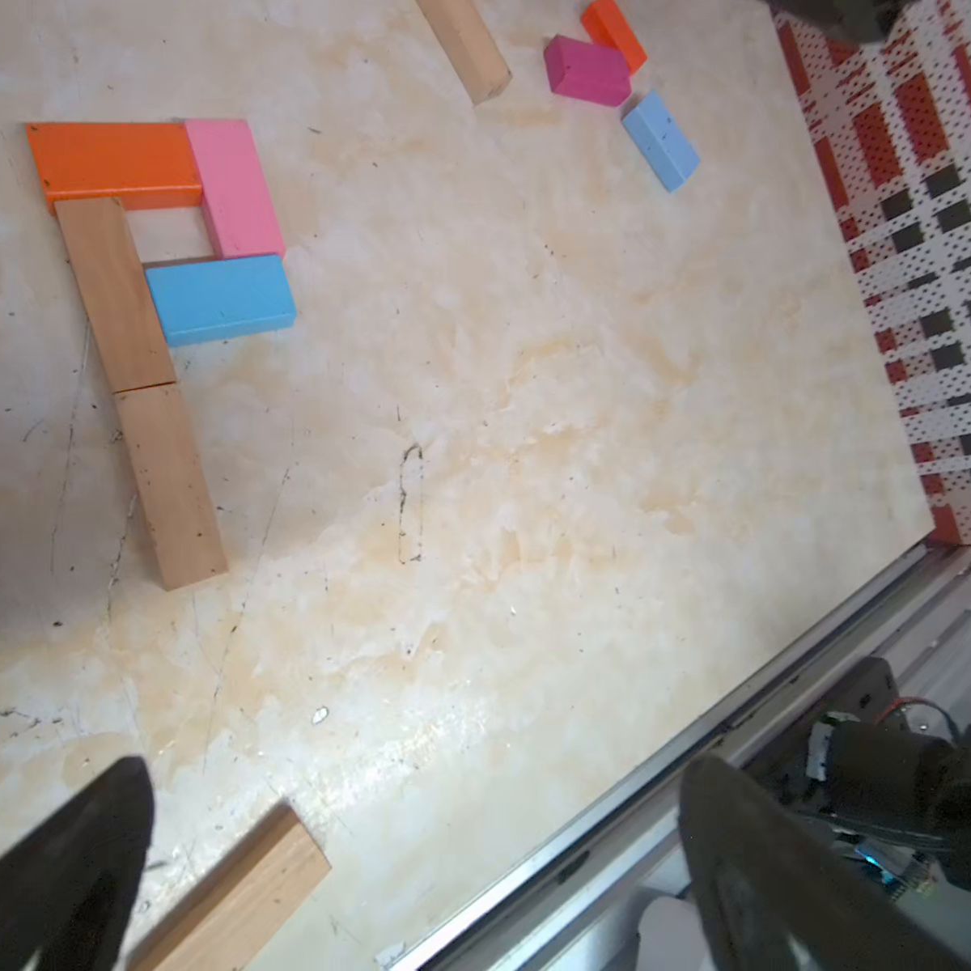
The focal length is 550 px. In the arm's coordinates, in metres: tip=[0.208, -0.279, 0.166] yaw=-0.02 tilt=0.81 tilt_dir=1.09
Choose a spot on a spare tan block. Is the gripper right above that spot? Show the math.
Spare tan block: pixel (252, 892)
Going straight down, the gripper lands at: (260, 688)
Offset right in the picture ≈ -0.001 m
Offset up in the picture ≈ -0.069 m
Picture right, in the arm's axes = (cos(yaw), sin(yaw)) = (cos(-0.02), sin(-0.02)) = (1.000, -0.020)
Picture up, in the arm's axes = (-sin(yaw), cos(yaw)) = (0.020, 1.000)
Move = offset right · picture right + offset up · picture up = -0.001 · (1.000, -0.020) + (-0.069) · (0.020, 1.000) = (-0.002, -0.069) m
Goal = tip + move = (0.208, -0.279) + (-0.002, -0.069) = (0.206, -0.348) m
Distance to move = √((-0.002)² + (-0.069)²) = 0.069 m
Lined up (within 0.02 m)? 0.069 ≥ 0.02, so no
